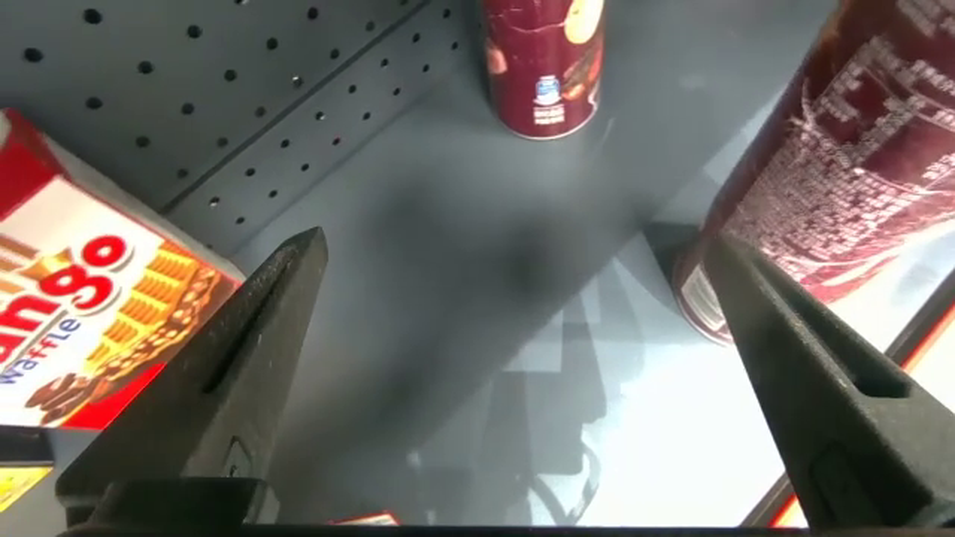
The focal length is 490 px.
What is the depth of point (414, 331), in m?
0.260
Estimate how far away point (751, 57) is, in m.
0.304
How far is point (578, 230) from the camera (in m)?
0.268
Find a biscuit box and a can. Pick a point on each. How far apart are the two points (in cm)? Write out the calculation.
Biscuit box: at (111, 288), depth ≈ 19.0 cm
Can: at (545, 35), depth ≈ 22.1 cm
Difference in the image plane ≈ 20.9 cm
Depth difference = 22.1 − 19.0 = 3.1 cm
Total distance = √(difference in the image plane² + depth difference²) = √(20.9² + 3.1²) = 21.1 cm
